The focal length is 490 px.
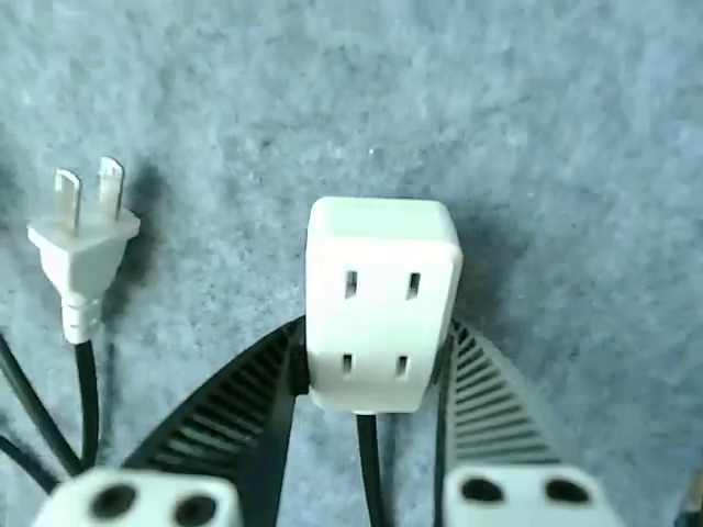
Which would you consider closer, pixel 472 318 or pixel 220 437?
pixel 220 437

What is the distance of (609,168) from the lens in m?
0.112

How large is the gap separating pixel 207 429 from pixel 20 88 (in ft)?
0.333

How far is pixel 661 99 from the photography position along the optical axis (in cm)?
10.5

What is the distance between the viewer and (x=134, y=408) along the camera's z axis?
0.531 feet

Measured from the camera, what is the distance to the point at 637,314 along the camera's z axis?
12.3cm

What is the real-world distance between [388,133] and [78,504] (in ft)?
0.304

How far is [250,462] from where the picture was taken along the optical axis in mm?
84

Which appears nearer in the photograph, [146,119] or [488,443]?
[488,443]

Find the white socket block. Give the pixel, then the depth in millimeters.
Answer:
[381,303], 101 millimeters

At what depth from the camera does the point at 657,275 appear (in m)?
0.119

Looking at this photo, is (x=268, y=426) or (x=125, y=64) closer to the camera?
(x=268, y=426)

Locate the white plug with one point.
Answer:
(82, 247)

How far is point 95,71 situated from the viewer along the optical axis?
12.2 centimetres

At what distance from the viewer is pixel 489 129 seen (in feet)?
0.370

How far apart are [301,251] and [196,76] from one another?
0.162 feet

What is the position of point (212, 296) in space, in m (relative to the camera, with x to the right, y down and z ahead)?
(-0.040, 0.009, 0.141)

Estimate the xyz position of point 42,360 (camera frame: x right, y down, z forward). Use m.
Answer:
(-0.100, 0.031, 0.161)

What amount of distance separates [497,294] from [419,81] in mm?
56
